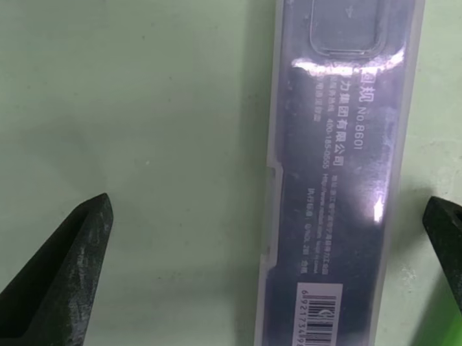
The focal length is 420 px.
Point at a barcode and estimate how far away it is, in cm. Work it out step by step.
Position in the image: (316, 335)
Edges: (294, 332), (336, 336)
Size in pixels = √((336 − 294)² + (336 − 332)²) = 42 px
True size ≈ 1.3 cm
Distance = focal length × true size / size in pixels = 420 × 1.3 / 42 = 13.0 cm
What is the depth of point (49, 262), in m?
0.090
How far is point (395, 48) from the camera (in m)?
0.105
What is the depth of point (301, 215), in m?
0.115
